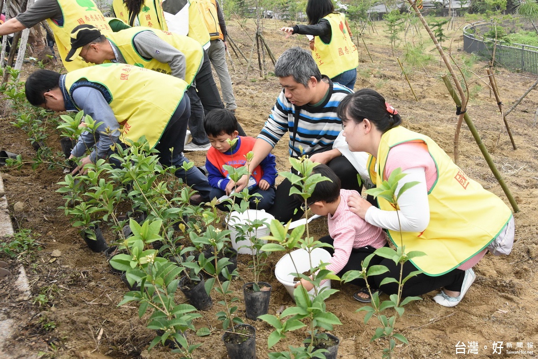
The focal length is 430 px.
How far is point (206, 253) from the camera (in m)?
2.43
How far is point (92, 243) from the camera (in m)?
2.54
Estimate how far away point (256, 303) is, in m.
2.02
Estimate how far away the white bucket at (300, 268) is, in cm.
237.5
